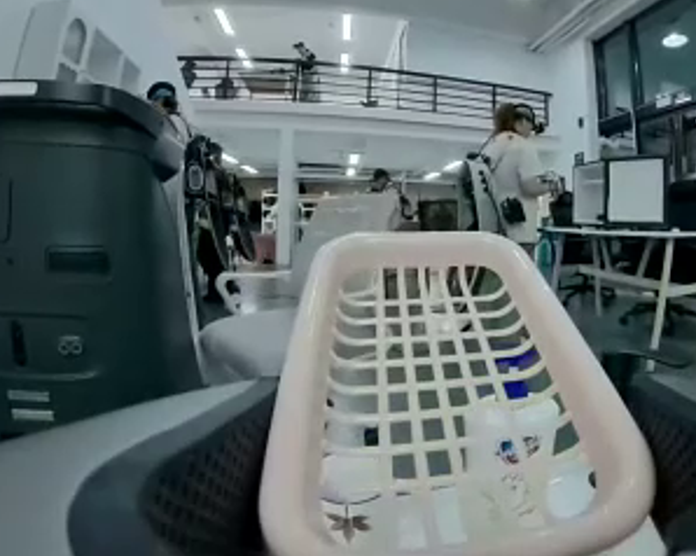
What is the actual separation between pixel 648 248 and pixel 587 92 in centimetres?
480.0

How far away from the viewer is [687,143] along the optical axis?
3.170 m

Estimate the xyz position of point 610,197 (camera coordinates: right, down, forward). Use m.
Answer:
(1.535, -0.450, 1.657)

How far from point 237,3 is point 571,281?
22.994ft

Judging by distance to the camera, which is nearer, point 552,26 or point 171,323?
point 171,323

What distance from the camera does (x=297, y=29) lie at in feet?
18.918

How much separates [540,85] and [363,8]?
3.779 m

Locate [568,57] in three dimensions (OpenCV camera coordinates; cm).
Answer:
(385.4, -404.9, 475.7)

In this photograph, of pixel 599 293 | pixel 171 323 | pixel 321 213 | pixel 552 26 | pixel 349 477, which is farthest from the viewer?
pixel 552 26

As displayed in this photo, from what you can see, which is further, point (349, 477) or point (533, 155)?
point (533, 155)

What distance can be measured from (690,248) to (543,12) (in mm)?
6125

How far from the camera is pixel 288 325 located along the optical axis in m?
1.151

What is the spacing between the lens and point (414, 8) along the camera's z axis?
530.5 cm

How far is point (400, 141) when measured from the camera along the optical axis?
5683mm

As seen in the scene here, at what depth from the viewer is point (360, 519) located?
271mm

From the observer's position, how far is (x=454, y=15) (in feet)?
17.434

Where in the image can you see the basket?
(456, 398)

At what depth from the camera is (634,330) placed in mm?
1972
